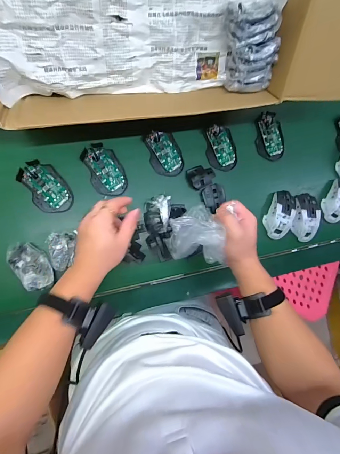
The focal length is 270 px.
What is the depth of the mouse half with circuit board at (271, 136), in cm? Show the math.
Opposite edges: (269, 111), (269, 160)
True size ≈ 12.2 cm
Size in pixels = 160 − 111 = 49 px
Depth = focal length × true size / size in pixels = 270 × 12.2 / 49 = 67.2 cm
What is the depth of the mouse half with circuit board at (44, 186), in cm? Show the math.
Opposite edges: (26, 162), (65, 211)
True size ≈ 12.9 cm
Size in pixels = √((65 − 26)² + (211 − 162)²) = 63 px
Depth = focal length × true size / size in pixels = 270 × 12.9 / 63 = 55.3 cm
